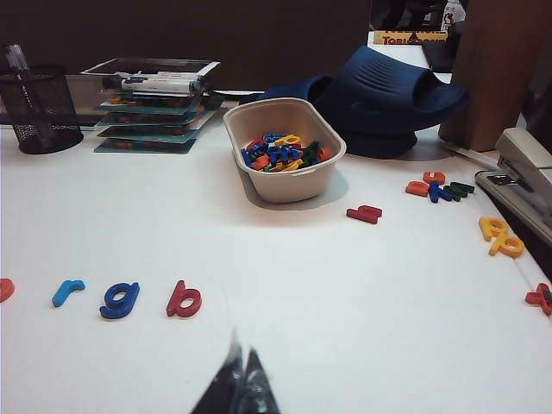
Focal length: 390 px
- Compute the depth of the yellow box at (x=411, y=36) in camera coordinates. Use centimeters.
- I'd say 113.5 centimeters.
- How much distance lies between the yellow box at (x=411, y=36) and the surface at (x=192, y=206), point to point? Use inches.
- ~38.8 inches
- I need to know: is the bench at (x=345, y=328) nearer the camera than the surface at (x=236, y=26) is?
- yes
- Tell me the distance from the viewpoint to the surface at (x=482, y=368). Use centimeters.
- 25.1 centimeters.
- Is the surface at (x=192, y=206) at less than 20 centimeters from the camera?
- no
